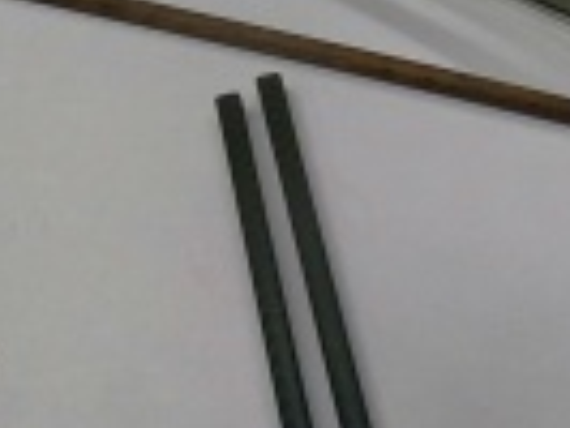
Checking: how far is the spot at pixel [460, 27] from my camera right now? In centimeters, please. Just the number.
24.0

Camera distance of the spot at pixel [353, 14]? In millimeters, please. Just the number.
251

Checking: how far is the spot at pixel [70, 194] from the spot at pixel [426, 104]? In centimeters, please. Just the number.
8.5

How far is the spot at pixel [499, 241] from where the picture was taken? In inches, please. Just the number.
7.3

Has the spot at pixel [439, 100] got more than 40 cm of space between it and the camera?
nope

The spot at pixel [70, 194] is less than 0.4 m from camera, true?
yep

